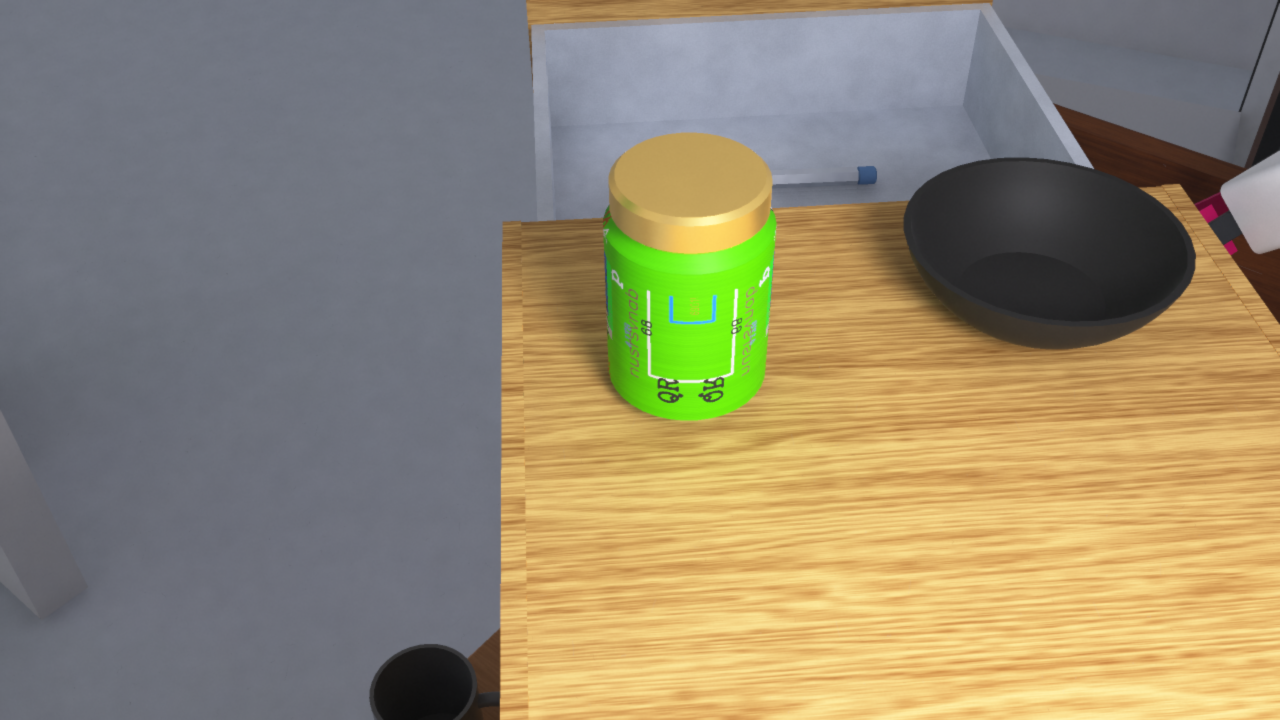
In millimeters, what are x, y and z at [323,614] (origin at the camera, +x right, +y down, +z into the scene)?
(-507, 408, 1998)

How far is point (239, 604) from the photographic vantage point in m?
2.014

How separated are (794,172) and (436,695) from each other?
1.528 feet

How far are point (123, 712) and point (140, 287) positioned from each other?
1.059 m

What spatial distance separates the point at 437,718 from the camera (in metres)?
0.930

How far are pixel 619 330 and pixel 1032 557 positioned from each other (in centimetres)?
16.2

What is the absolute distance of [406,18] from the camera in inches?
138.76

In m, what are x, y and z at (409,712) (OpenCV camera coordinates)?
(-0.169, 0.259, 0.917)

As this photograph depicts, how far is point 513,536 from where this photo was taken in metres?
0.429

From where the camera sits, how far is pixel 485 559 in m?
2.077

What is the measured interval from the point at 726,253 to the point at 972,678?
15.6cm

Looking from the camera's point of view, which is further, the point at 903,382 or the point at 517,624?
the point at 903,382

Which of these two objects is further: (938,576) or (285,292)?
(285,292)

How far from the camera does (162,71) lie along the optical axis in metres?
3.315

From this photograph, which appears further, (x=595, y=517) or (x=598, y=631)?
(x=595, y=517)

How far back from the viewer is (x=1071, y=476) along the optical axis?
447mm

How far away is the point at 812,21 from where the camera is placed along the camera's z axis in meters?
0.769
